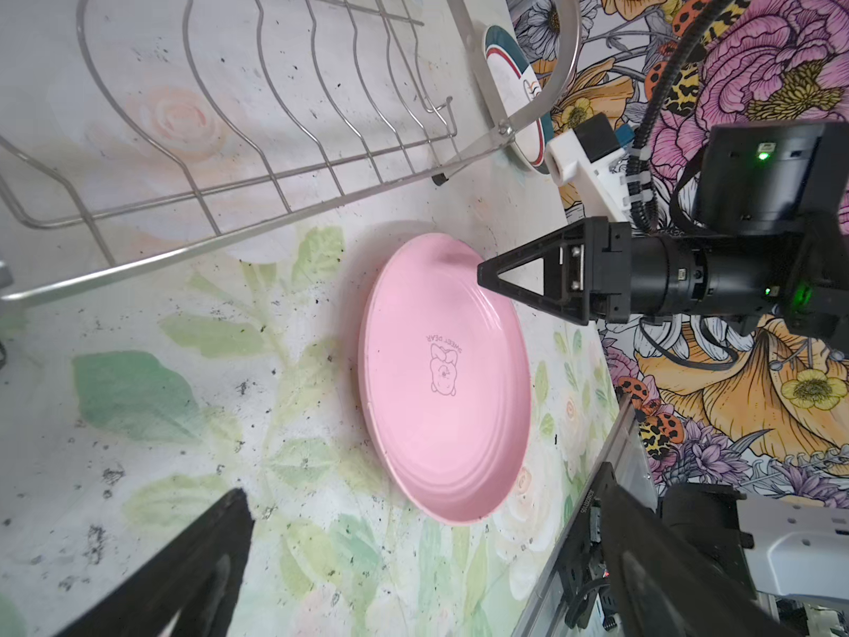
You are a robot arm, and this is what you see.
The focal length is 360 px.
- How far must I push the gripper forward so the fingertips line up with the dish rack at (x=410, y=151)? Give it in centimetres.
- 28.3 cm.
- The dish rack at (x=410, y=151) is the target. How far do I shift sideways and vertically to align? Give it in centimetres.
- Left: 1.7 cm and up: 6.1 cm.
